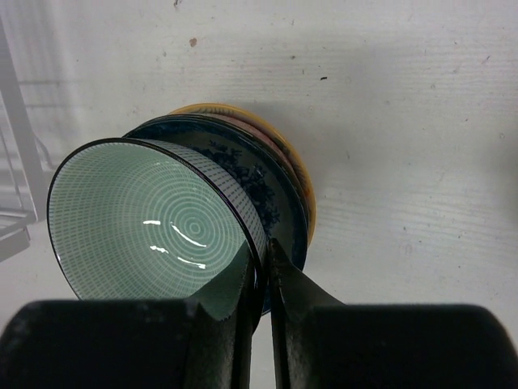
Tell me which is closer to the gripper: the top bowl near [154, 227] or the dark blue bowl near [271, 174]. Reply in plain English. Considering the top bowl near [154, 227] and the dark blue bowl near [271, 174], the one nearest the gripper tips turns out to be the dark blue bowl.
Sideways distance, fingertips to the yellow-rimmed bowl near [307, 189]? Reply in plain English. The off-center distance of the yellow-rimmed bowl near [307, 189] from the gripper centerline is 2.4 cm to the right.
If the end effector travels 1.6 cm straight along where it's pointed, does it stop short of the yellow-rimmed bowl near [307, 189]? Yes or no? yes
